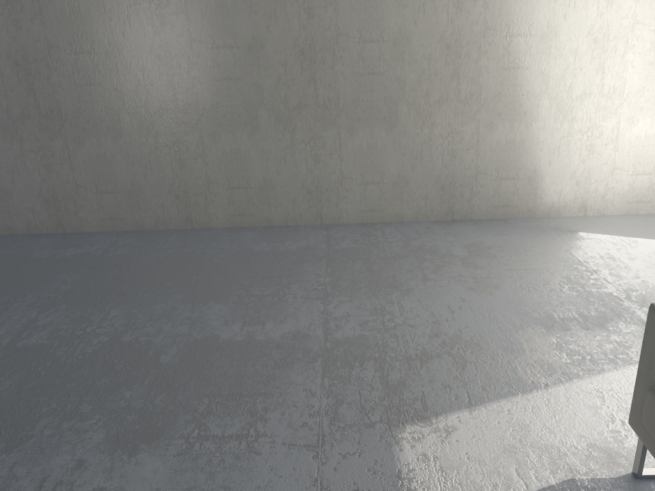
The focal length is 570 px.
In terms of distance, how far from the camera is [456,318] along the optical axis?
2.87 m

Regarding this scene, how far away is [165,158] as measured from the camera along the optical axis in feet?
13.7

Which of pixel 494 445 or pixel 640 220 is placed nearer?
pixel 494 445

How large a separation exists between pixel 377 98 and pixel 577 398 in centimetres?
251

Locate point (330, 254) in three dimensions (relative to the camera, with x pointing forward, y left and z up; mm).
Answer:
(3755, -19, -61)

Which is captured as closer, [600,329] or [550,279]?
[600,329]

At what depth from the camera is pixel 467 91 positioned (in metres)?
3.99

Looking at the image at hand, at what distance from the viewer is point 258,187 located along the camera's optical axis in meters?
4.26

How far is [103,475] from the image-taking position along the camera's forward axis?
1925mm

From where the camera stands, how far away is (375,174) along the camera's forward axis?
166 inches

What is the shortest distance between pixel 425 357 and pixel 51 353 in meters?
1.76

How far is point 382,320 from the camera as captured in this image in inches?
113

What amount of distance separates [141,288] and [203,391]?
122cm

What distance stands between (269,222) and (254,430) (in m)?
2.40

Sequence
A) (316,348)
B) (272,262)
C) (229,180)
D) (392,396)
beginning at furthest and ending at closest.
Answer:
1. (229,180)
2. (272,262)
3. (316,348)
4. (392,396)

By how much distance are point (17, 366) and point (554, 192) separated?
3.65m

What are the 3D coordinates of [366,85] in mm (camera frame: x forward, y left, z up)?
(3987, -272, 1126)

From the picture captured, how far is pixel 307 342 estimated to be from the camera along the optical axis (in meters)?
2.70

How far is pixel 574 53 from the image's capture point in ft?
12.8

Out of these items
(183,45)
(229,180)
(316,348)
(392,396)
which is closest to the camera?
(392,396)

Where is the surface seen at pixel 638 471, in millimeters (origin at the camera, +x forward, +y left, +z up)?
(1811, -993, -722)

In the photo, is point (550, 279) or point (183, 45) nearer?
point (550, 279)

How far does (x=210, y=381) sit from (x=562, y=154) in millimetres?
3068
